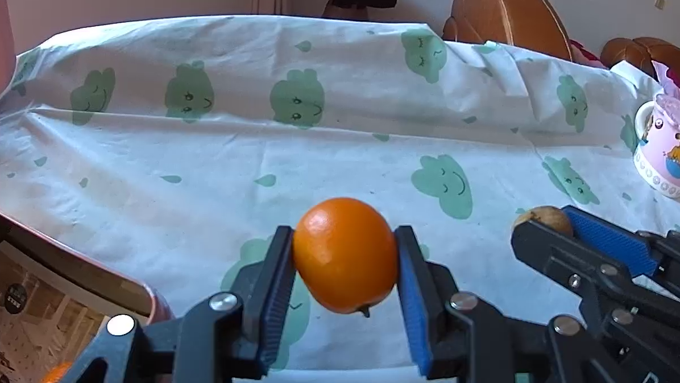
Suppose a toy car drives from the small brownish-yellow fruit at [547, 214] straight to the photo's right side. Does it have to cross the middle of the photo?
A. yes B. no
B.
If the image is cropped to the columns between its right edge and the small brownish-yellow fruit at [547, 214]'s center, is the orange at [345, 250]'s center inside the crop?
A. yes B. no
B.
